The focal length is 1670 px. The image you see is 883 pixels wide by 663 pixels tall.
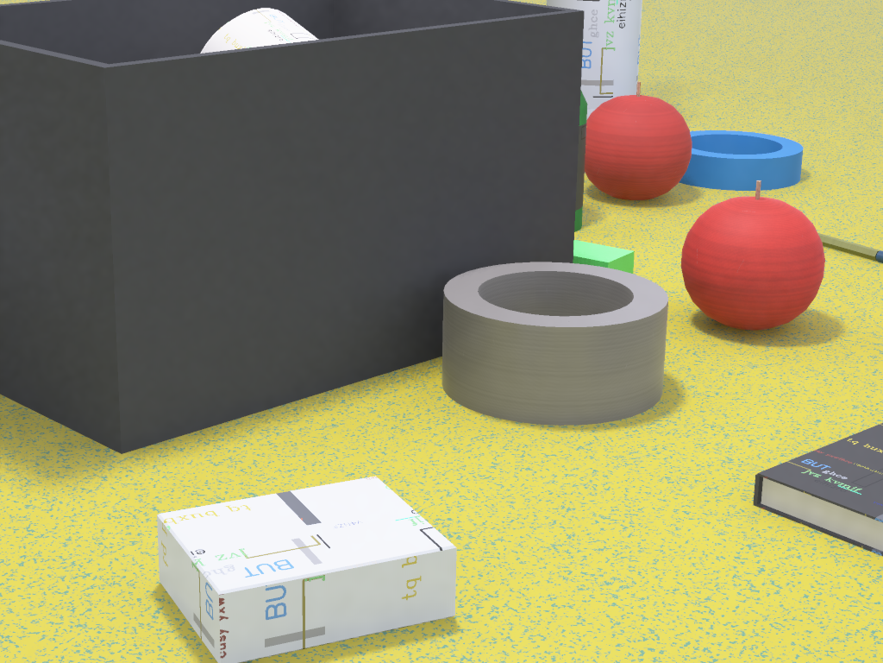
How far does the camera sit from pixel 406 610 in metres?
0.587

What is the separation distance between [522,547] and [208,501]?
13.4 centimetres

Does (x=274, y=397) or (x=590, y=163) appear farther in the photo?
(x=590, y=163)

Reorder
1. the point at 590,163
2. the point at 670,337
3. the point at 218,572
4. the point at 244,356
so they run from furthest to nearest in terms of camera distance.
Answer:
the point at 590,163 → the point at 670,337 → the point at 244,356 → the point at 218,572

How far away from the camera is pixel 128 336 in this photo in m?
0.723

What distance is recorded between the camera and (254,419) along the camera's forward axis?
77.8 centimetres

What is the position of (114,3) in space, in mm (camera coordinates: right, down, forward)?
(-177, -177, 905)

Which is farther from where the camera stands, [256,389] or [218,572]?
[256,389]

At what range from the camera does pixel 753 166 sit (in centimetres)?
123.5

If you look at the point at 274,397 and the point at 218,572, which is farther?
the point at 274,397

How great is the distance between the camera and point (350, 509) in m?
0.616

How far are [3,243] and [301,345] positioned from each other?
0.146 m

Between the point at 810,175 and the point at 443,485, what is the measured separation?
2.215 feet

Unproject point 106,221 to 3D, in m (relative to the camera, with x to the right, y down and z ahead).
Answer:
(-0.141, -0.046, 0.706)

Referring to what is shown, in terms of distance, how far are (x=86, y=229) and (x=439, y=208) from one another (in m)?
0.196

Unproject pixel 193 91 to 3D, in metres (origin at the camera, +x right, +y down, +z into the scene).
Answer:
(-0.106, -0.103, 0.717)

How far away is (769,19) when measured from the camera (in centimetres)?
216.7

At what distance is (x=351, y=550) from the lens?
58.3cm

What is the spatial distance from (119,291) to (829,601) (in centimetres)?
31.9

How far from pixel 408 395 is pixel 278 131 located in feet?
0.479

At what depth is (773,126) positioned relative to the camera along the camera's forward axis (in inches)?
58.23

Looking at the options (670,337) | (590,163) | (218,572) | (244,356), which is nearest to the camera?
(218,572)

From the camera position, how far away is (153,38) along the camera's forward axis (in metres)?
0.928
